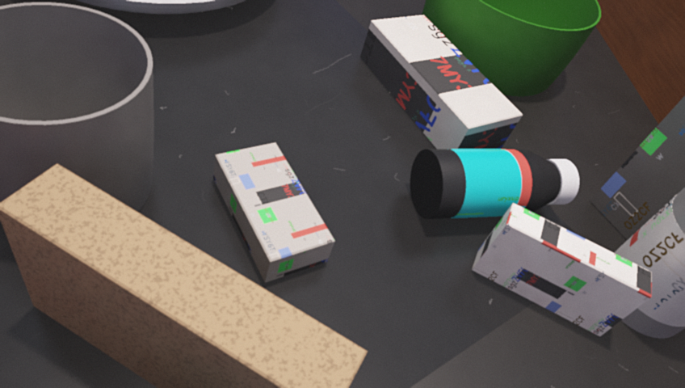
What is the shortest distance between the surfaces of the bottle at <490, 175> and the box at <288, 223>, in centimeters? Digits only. 7
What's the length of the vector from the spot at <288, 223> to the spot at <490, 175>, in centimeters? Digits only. 12
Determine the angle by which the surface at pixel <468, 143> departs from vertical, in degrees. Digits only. 0
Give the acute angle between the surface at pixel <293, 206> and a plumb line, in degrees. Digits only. 90
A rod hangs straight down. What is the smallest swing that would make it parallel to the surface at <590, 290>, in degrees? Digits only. 0
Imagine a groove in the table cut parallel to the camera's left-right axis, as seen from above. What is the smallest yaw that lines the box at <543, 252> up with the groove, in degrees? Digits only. 25
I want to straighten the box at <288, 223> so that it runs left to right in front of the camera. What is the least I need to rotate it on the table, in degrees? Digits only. 61
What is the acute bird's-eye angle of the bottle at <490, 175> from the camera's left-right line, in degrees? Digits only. 13
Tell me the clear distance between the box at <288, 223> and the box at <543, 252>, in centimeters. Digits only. 9
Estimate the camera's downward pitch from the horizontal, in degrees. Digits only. 47
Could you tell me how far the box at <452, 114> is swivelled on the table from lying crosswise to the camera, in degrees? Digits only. 60
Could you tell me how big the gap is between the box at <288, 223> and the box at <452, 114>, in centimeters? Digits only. 12
